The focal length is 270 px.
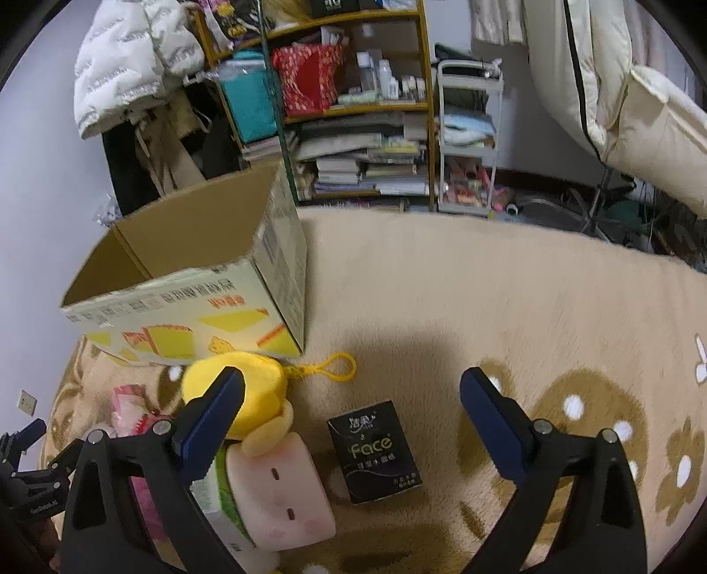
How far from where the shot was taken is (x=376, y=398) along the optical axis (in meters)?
0.198

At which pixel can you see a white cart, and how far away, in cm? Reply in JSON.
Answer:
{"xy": [468, 141], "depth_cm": 69.9}

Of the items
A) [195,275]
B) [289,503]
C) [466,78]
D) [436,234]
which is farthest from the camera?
[466,78]

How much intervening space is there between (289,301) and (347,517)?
6.69 inches

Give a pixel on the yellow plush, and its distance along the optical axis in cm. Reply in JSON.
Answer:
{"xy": [264, 391], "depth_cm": 15.7}

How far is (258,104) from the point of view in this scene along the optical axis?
0.680m

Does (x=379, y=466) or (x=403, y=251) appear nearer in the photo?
(x=379, y=466)

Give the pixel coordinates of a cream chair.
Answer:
[627,105]

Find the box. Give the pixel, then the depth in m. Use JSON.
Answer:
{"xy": [190, 282], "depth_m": 0.148}

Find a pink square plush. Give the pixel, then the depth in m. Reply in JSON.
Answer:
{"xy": [276, 490], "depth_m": 0.118}

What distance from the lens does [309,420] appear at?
0.193 metres

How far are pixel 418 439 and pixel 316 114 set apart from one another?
0.907 meters

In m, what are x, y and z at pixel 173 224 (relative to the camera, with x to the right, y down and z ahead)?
(-0.213, -0.081, 0.267)

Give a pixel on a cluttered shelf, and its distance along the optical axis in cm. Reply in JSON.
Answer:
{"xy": [336, 101], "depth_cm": 74.6}

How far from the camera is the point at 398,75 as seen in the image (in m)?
0.744

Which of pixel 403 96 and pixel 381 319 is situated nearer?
pixel 381 319

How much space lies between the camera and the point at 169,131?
27.29 inches

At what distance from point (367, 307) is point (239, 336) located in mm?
118

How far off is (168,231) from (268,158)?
2.362ft

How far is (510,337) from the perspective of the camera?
0.689 ft

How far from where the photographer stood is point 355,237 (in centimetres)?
32.1

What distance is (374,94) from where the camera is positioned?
2.284 feet

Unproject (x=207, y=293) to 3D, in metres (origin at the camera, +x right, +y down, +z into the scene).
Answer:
(-0.093, 0.000, 0.157)
